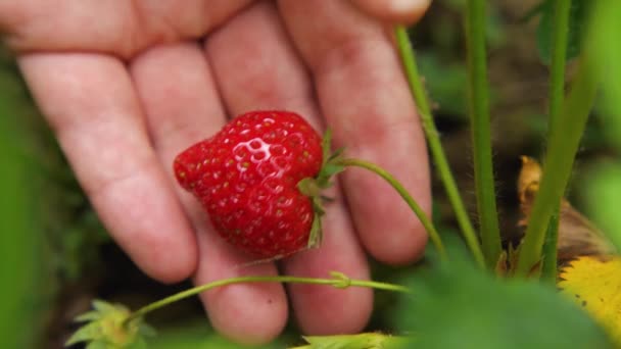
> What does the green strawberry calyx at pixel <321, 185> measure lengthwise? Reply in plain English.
The maximum extent of the green strawberry calyx at pixel <321, 185> is roughly 2.6 centimetres.
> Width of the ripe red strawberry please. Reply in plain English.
The width of the ripe red strawberry is 3.1 centimetres.
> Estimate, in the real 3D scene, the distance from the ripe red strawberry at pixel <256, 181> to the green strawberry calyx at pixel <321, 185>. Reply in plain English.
The 3D distance between the ripe red strawberry at pixel <256, 181> and the green strawberry calyx at pixel <321, 185> comes to 1.5 centimetres.
